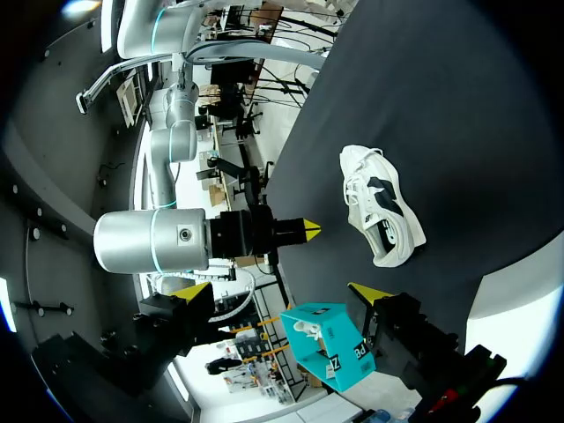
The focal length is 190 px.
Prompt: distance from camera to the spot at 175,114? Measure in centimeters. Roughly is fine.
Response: 53 centimeters.

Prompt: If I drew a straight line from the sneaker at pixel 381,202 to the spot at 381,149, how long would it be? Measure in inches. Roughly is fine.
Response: 5 inches.

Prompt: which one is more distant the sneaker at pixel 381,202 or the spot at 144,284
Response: The spot at 144,284.

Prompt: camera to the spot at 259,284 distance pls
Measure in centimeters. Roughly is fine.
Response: 328 centimeters.

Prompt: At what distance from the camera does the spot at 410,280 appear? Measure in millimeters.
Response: 330 millimeters.

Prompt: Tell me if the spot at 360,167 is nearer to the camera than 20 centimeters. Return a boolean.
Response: False

